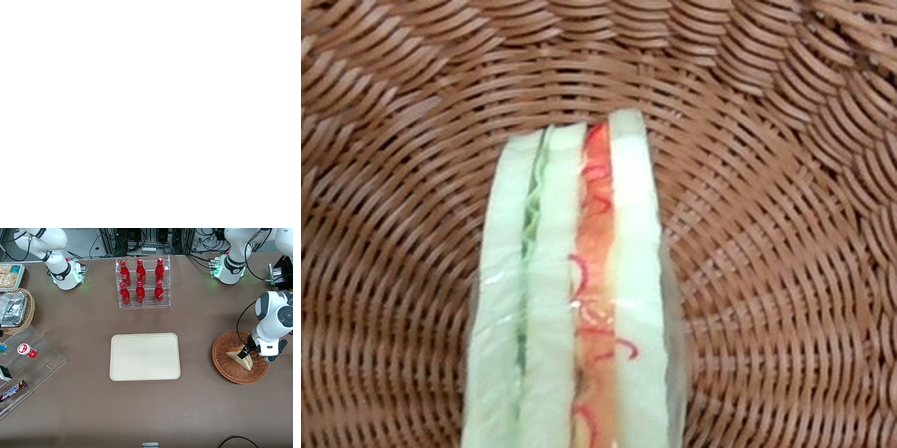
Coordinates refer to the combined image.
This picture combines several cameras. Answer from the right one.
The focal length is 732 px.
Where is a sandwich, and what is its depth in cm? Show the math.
Position in the image: (566, 392)
Edges: (465, 405), (683, 405)
Span in pixels = 683 - 465 = 218 px
True span ≈ 5.2 cm
Distance from the camera = focal length · true span / span in pixels = 732 · 5.2 / 218 = 17.5 cm
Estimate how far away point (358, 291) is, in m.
0.261
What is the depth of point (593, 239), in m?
0.186
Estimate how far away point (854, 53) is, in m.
0.209
